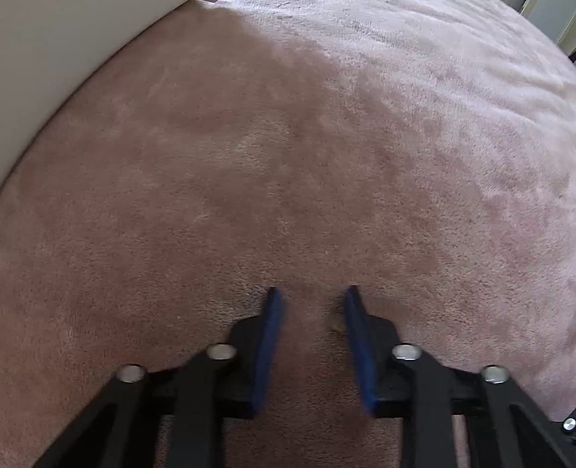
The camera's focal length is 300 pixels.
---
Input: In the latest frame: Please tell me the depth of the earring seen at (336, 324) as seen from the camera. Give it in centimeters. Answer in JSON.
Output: {"estimate_cm": 11.2}
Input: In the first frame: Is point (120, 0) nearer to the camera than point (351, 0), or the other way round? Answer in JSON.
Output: {"estimate": "point (120, 0)"}
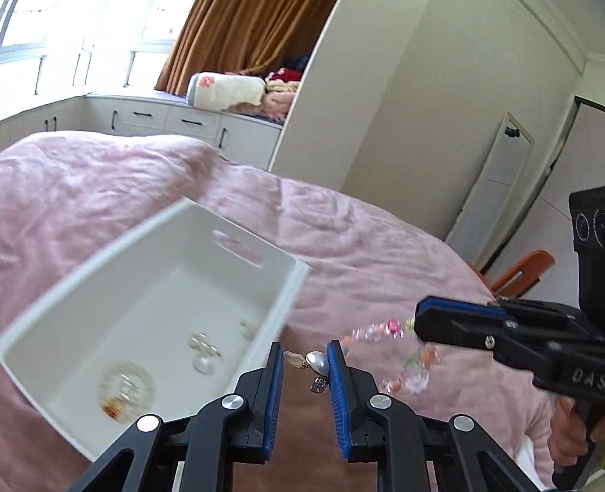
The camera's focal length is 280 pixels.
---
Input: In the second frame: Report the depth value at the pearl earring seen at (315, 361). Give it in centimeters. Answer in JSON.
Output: {"estimate_cm": 11.0}
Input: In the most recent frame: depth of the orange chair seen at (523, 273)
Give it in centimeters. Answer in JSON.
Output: {"estimate_cm": 85.4}
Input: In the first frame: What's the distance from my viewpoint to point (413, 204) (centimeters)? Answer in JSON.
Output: {"estimate_cm": 13.7}
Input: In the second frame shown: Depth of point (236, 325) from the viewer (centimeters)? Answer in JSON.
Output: {"estimate_cm": 33.3}
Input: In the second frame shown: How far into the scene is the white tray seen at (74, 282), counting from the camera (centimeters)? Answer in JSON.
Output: {"estimate_cm": 16.8}
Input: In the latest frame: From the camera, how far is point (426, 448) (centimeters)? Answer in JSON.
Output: {"estimate_cm": 5.5}
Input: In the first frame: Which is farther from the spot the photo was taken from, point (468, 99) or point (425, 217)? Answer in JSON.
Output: {"estimate": "point (468, 99)"}
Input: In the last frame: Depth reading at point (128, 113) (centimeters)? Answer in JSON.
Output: {"estimate_cm": 137.9}
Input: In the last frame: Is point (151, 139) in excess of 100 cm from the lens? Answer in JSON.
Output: {"estimate": false}
